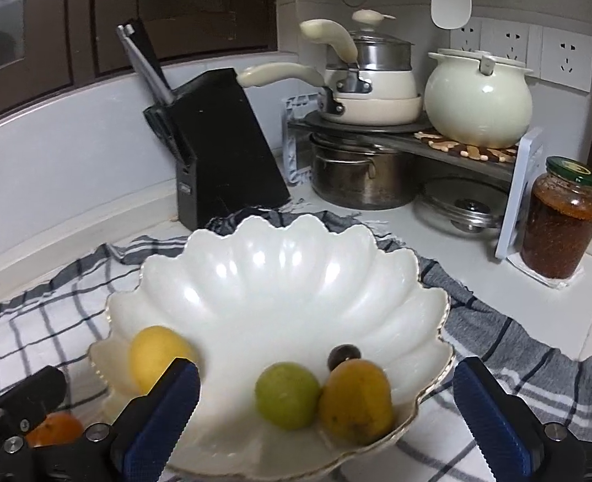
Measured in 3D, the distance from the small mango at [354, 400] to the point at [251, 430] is 0.088 m.
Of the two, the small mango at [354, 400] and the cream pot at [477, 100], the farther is the cream pot.
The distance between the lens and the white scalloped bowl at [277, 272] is 0.364 m.
